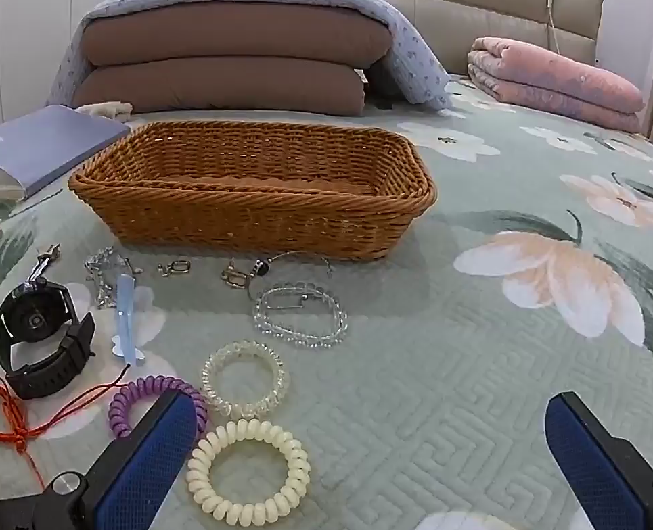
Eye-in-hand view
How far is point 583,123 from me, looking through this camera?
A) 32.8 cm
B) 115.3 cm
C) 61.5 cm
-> B
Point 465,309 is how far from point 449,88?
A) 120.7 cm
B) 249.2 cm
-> A
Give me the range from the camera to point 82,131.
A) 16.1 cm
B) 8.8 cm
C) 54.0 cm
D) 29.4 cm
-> C
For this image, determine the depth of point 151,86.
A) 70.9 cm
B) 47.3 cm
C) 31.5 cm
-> A
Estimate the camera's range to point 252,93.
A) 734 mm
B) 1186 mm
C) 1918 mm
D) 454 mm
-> A
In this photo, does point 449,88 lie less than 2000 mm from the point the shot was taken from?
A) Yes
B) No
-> A
